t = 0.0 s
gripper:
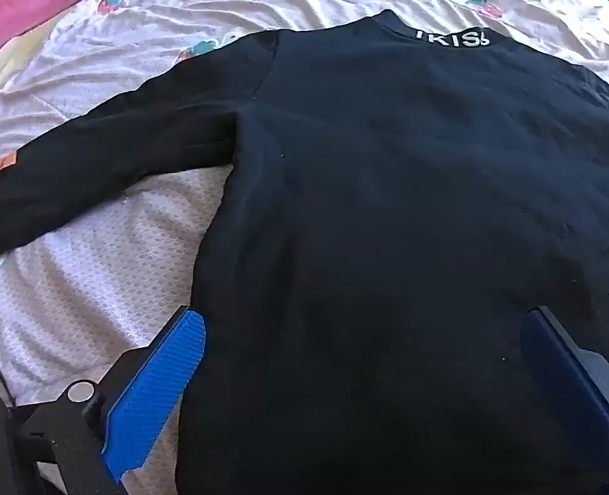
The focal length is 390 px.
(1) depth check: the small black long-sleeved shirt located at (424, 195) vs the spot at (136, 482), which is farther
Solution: The small black long-sleeved shirt located at (424, 195)
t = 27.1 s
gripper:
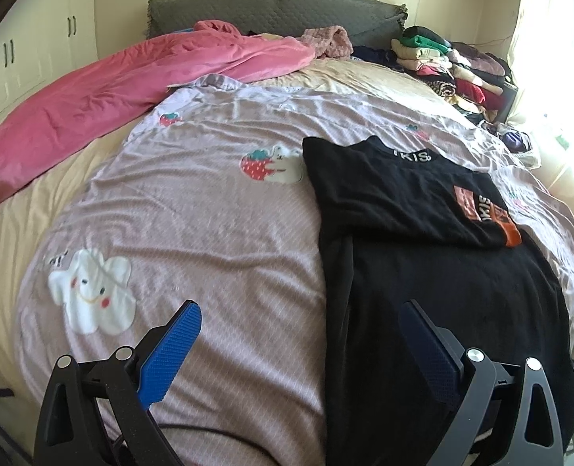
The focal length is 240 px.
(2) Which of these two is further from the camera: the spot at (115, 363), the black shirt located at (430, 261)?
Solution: The black shirt located at (430, 261)
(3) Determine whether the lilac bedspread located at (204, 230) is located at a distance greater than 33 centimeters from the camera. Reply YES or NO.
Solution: NO
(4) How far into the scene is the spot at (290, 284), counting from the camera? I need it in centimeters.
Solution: 20.7 centimeters
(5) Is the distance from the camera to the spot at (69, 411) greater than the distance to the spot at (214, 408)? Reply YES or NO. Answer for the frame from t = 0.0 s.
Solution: NO
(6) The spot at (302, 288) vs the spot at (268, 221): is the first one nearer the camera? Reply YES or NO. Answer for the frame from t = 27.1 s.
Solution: YES
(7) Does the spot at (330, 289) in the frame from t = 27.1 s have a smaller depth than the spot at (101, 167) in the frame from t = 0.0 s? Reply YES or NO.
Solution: YES
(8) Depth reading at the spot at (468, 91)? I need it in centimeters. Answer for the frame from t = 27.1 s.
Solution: 118.5 centimeters
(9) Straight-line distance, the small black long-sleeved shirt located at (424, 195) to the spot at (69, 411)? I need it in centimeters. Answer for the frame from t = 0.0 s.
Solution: 22.8 centimeters
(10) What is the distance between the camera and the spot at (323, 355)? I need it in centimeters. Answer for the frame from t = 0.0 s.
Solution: 19.4 centimeters
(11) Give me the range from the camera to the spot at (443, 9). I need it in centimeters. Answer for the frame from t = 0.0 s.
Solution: 41.9 centimeters
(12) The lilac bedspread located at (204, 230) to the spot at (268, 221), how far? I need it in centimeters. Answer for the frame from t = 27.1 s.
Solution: 7.2 centimeters
